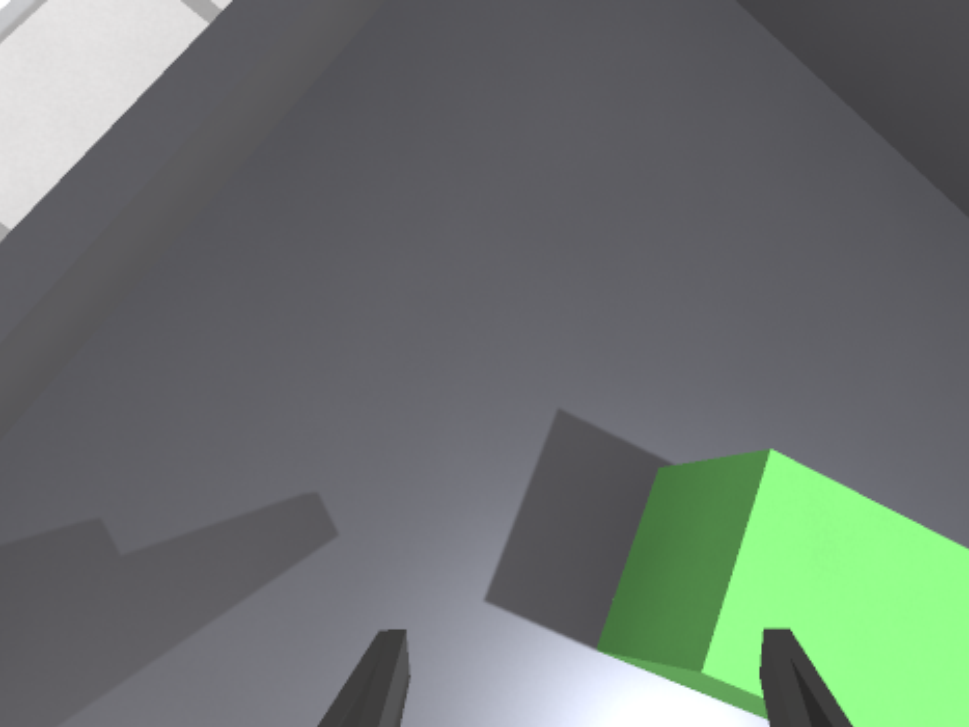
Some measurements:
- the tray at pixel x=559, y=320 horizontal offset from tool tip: 5 mm to the left.
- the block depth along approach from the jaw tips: 38 mm.
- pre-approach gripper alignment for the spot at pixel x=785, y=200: 44 mm to the right, 23 mm up.
